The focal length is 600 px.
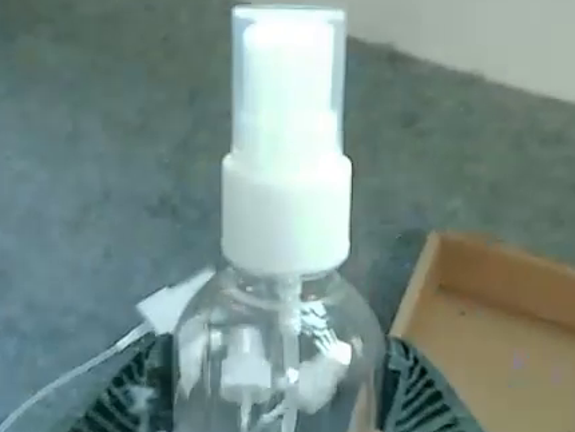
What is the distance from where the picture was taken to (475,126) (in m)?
0.382

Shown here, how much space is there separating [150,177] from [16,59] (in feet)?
0.550

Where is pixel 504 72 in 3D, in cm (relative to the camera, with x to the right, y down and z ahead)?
(14.4, -9.4, 40.3)

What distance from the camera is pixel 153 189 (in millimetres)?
358

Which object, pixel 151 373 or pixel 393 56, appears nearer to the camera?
pixel 151 373

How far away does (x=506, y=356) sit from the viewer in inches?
10.97

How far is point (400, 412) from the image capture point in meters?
0.099

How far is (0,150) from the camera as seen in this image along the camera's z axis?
38.5 cm

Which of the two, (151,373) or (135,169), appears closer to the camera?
(151,373)

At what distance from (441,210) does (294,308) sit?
25.2 cm

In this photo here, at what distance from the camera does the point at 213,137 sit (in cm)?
38.5

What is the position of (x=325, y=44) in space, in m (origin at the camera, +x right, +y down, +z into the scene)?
(0.006, -0.026, 0.093)

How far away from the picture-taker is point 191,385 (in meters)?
0.108

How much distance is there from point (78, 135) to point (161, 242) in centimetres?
11.0

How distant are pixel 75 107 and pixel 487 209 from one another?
0.273 meters

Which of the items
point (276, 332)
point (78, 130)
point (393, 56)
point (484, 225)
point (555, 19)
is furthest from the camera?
point (393, 56)

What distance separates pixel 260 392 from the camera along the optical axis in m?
0.102

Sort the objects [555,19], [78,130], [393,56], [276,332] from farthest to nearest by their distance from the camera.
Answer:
[393,56] → [78,130] → [555,19] → [276,332]

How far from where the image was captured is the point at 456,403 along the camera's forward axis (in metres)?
0.099

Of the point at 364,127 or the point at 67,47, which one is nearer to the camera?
the point at 364,127

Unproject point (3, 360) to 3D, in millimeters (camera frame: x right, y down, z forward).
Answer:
(-137, 70, 290)

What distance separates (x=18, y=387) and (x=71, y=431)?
8.67 inches

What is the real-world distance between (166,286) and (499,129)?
226 mm
